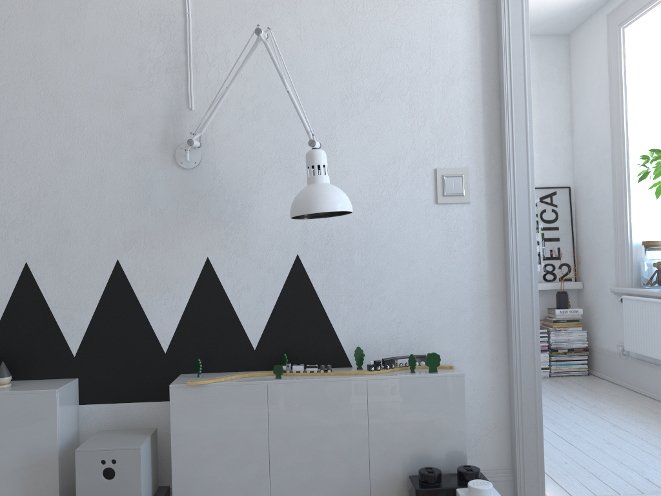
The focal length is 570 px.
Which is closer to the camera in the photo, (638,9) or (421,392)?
(421,392)

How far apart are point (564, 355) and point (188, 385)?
12.3 ft

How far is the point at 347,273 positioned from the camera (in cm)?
206

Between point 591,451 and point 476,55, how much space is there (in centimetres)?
207

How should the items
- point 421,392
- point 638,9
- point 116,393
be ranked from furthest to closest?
1. point 638,9
2. point 116,393
3. point 421,392

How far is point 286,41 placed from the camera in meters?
2.06

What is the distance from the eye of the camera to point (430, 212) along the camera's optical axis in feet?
6.83

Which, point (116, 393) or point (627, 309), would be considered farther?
point (627, 309)

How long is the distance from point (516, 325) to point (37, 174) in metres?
1.78

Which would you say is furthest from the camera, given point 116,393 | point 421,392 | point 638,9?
point 638,9

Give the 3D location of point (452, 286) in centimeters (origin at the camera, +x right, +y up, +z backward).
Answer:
(44, -12, -208)

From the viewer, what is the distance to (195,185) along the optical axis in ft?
6.69

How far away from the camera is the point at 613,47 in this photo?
4307 mm

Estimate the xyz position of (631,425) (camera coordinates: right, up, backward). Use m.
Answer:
(1.74, -1.00, -3.31)

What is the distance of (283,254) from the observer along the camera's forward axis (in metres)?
2.05

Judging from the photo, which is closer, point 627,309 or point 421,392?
point 421,392

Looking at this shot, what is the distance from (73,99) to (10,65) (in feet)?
0.81

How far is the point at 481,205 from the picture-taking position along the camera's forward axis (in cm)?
209

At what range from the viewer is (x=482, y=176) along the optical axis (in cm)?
209

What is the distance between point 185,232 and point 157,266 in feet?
0.51

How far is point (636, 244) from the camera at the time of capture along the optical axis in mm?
4181

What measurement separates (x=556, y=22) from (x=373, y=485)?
14.0 feet

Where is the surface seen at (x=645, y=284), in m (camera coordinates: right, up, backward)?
(2.22, -0.22, -4.03)
